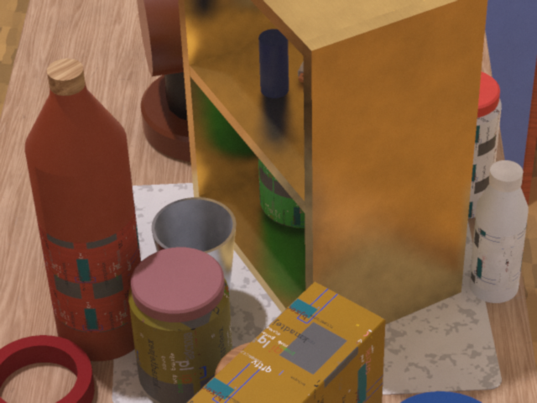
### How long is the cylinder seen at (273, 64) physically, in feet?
0.2 ft

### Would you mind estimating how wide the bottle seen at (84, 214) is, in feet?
0.3 ft

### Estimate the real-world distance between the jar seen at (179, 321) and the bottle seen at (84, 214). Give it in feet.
0.4 ft

